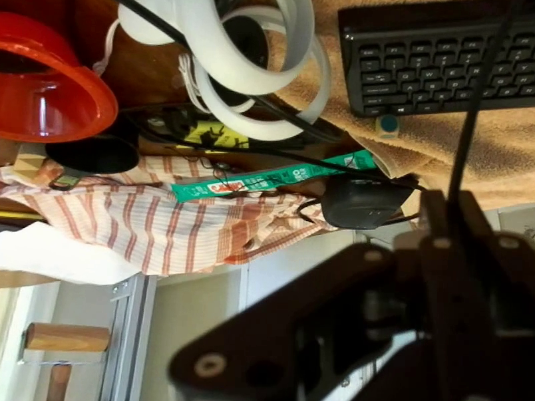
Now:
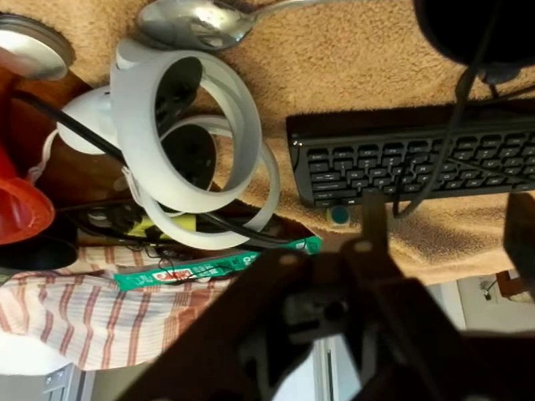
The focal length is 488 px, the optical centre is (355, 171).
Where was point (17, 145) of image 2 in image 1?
[81, 41]
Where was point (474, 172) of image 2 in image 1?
[530, 77]
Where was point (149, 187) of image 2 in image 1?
[207, 62]
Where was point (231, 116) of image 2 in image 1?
[283, 4]
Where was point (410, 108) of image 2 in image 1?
[466, 1]
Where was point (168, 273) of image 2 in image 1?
[222, 185]
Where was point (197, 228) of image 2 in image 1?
[252, 118]
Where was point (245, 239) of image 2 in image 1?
[298, 130]
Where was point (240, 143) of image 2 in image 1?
[293, 33]
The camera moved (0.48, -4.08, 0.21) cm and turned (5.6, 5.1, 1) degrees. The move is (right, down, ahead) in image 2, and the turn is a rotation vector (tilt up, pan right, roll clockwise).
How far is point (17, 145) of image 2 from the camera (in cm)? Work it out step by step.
Match in image 1: (81, 41)
Lens distortion: small
Without the rotation = (81, 41) rotated by (-5.6, -5.1, -1) degrees = (25, 90)
Shift in y = 90 − 145 = -55 px
Pixels from centre = 90 − 171 = -81 px
Depth = (focal length × move down − pixels from centre × move ahead) ÷ shift = (488 × (-4.08) − (-81) × 0.21) ÷ (-55) = (-1991.04 − (-17.01)) ÷ (-55) = -1974.03 ÷ (-55) = 35.9 cm
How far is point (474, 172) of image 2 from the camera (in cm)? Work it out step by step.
Match in image 1: (530, 77)
Lens distortion: small
Without the rotation = (530, 77) rotated by (-5.6, -5.1, -1) degrees = (479, 125)
Shift in y = 125 − 172 = -47 px
Pixels from centre = 125 − 171 = -46 px
Depth = (focal length × move down − pixels from centre × move ahead) ÷ shift = (488 × (-4.08) − (-46) × 0.21) ÷ (-47) = (-1991.04 − (-9.66)) ÷ (-47) = -1981.38 ÷ (-47) = 42.2 cm
